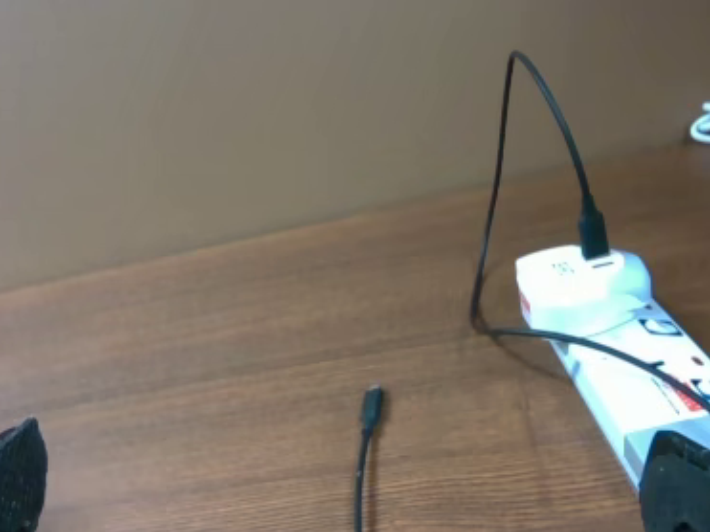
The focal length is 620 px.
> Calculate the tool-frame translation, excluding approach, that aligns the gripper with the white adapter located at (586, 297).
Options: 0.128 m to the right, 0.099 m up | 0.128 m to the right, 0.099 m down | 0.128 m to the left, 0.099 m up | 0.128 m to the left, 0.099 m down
0.128 m to the right, 0.099 m down
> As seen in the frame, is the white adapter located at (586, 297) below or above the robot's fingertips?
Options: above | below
above
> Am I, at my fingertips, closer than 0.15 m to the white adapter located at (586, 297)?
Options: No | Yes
No
